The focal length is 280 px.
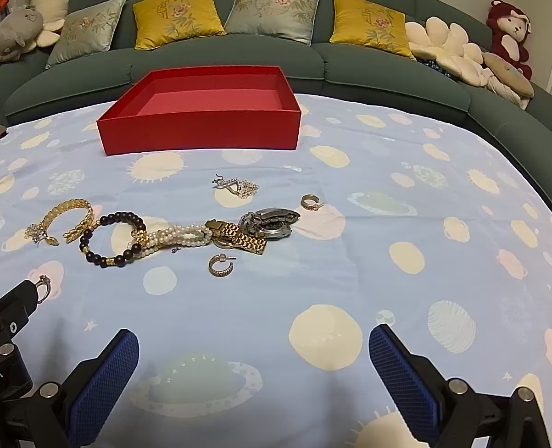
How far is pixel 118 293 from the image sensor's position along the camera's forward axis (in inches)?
6.75

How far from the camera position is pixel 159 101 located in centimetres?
43.4

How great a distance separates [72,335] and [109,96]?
102.5 centimetres

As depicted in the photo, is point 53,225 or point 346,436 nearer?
point 346,436

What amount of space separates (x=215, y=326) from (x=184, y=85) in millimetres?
459

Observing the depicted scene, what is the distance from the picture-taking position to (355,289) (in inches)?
7.59

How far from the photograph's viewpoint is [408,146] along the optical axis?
1.232 ft

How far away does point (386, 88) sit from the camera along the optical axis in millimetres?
911

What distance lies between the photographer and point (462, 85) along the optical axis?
100.3cm

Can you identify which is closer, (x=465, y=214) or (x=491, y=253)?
(x=491, y=253)

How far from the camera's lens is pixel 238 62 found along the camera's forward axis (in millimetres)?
872

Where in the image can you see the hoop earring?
[220, 266]

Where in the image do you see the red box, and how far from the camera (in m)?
(201, 134), 0.301 m

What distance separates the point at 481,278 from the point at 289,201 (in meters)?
0.20

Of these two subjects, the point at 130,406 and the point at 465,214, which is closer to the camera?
the point at 130,406

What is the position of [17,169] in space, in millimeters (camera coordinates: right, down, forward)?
(-378, -92, 281)

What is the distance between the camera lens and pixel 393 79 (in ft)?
2.98

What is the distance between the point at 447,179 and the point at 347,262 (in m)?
0.23

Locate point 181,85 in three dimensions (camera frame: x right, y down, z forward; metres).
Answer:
(-0.168, -0.263, 0.461)
